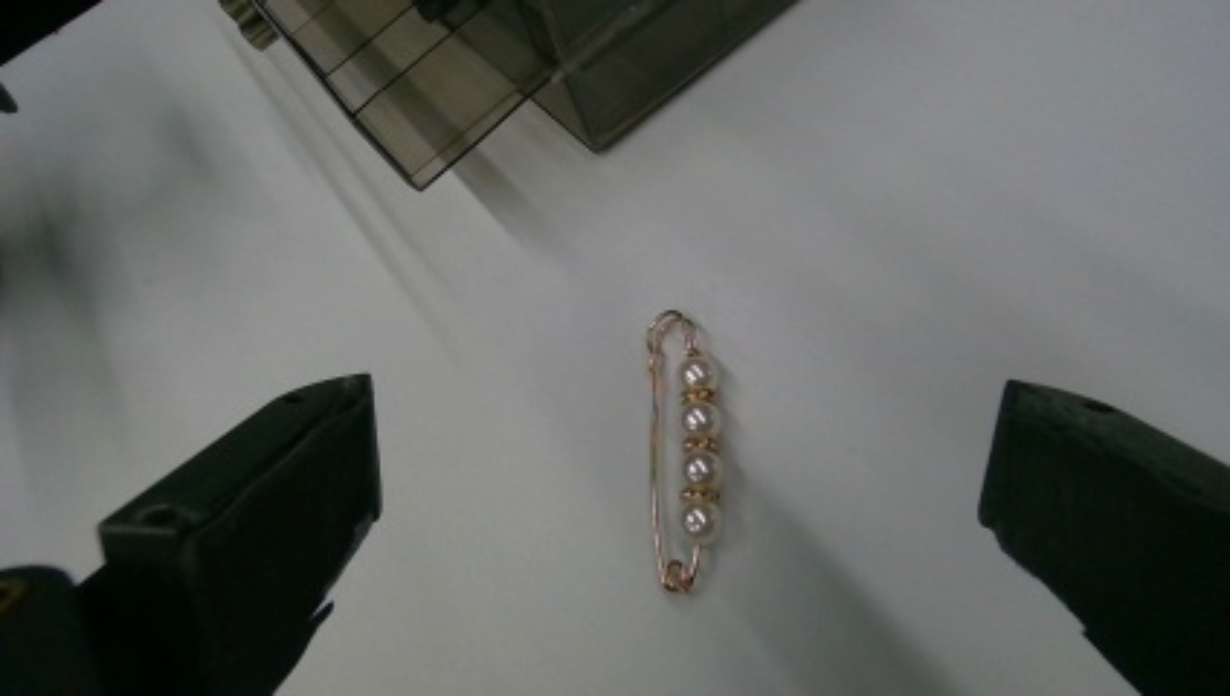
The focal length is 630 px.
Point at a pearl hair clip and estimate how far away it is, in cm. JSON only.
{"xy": [697, 372], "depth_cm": 17.3}
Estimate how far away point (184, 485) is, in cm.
6.1
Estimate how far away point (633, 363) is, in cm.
18.5
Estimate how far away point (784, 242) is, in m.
0.19
